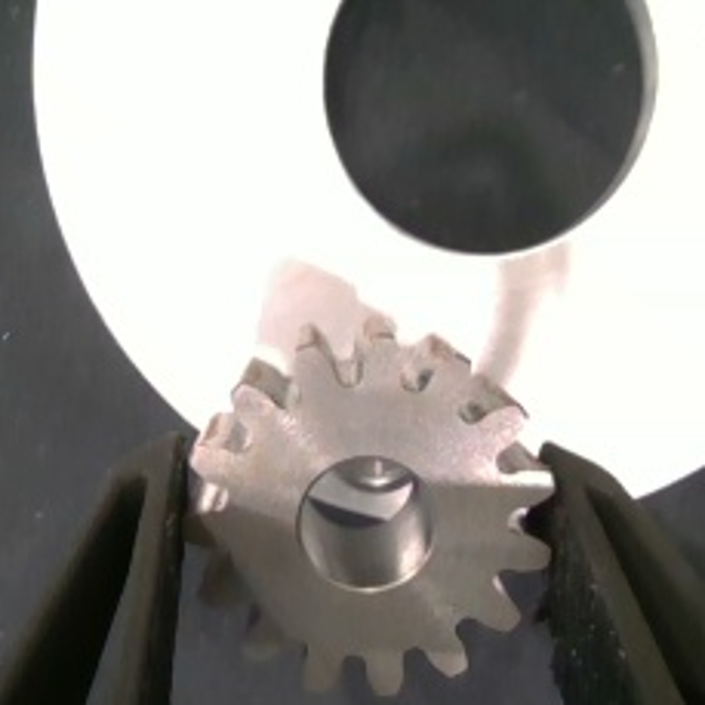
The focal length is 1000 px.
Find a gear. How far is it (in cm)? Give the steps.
Position in the image: (352, 460)
Edges: (224, 415), (519, 615)
Apparent size = √((519 − 224)² + (615 − 415)²) = 356 px
Real size ≈ 4.0 cm
Distance from the camera = focal length × real size / apparent size = 1000 × 4.0 / 356 = 11.2 cm
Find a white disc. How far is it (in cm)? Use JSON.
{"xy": [654, 324], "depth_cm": 15.9}
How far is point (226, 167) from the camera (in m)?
0.154
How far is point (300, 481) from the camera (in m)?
0.107
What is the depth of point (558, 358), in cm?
16.0
